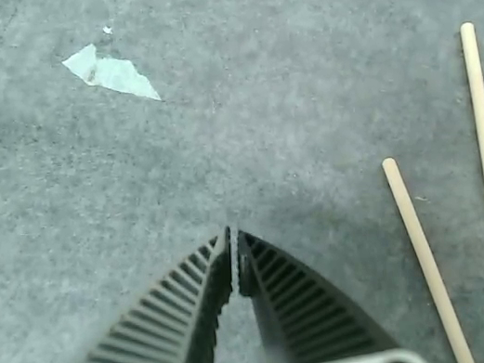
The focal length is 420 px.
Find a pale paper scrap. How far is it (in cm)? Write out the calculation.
Pixel: (110, 71)
Edge pixels: (71, 55), (159, 95)
Span in pixels = sqrt((159 - 71)^2 + (95 - 55)^2) = 97 px
Real span ≈ 3.7 cm
Distance = focal length * real span / span in pixels = 420 * 3.7 / 97 = 16.0 cm
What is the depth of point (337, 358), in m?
0.081
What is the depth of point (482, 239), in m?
0.158
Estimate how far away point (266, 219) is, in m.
0.157
